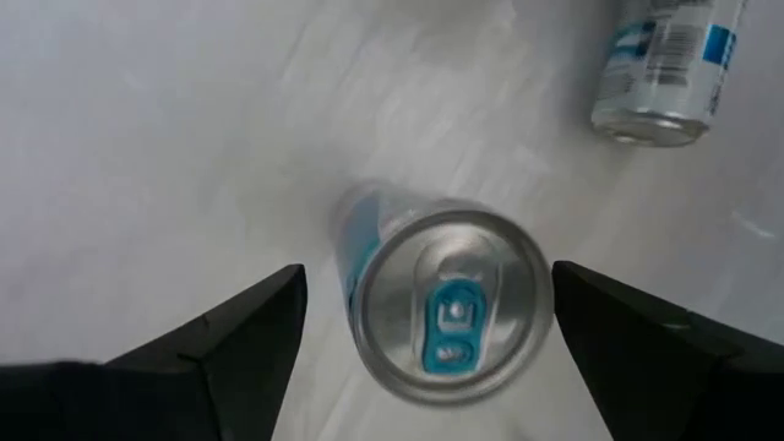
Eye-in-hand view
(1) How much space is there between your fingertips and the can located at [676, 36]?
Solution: Approximately 18.7 cm.
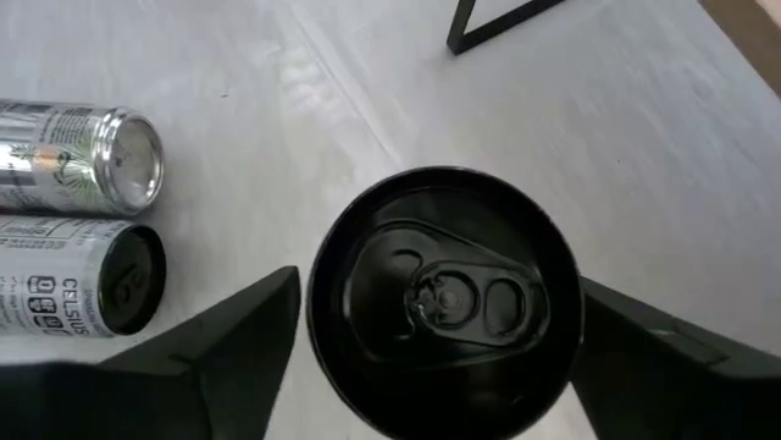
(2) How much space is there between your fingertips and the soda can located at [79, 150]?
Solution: Approximately 17.5 cm.
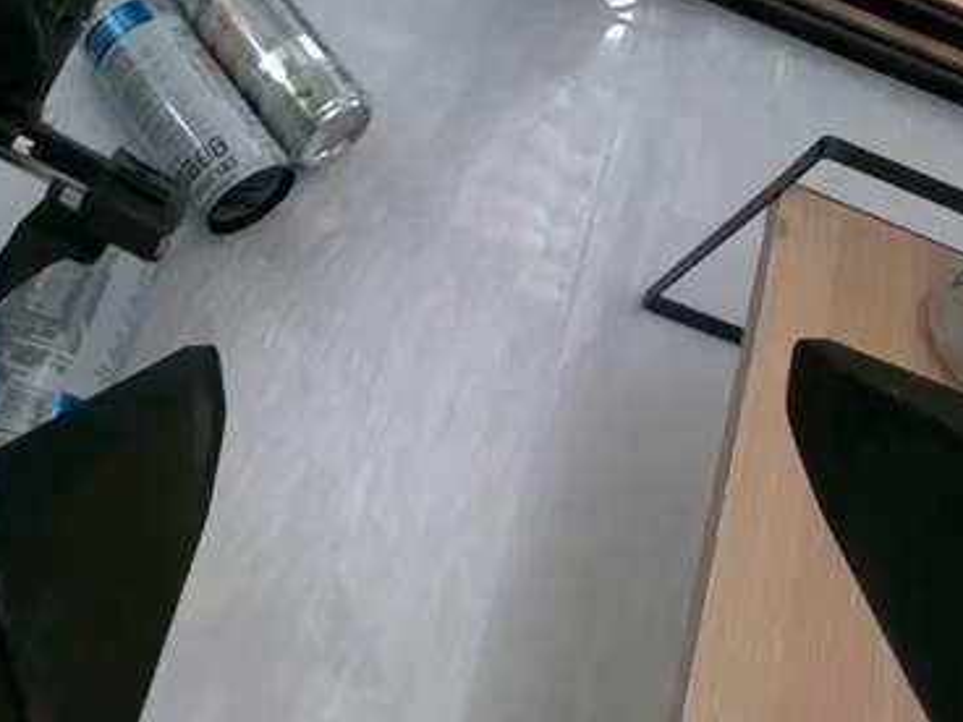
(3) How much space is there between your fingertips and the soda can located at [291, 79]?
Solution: Approximately 36.7 cm.
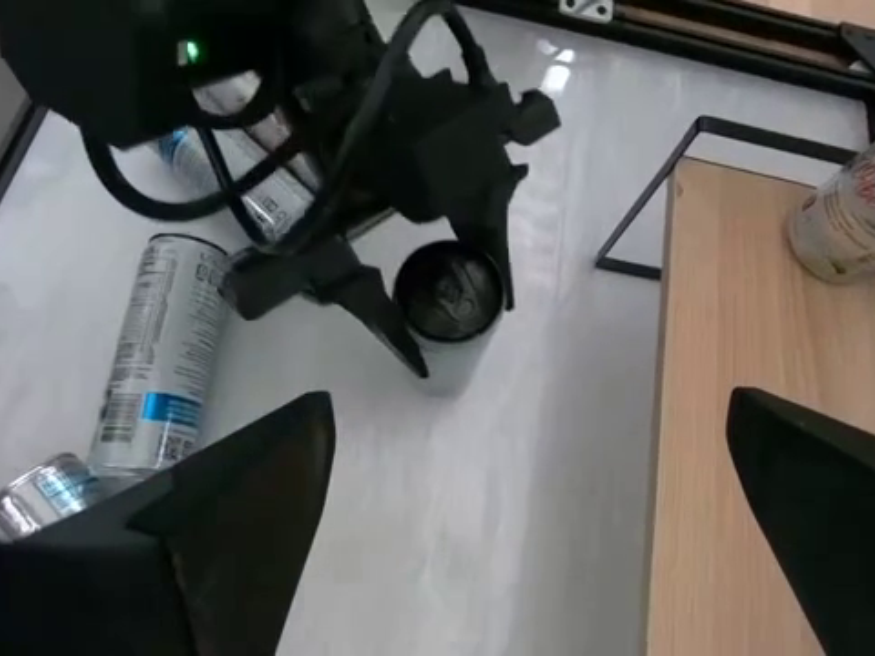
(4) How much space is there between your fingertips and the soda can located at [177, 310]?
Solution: Approximately 33.2 cm.
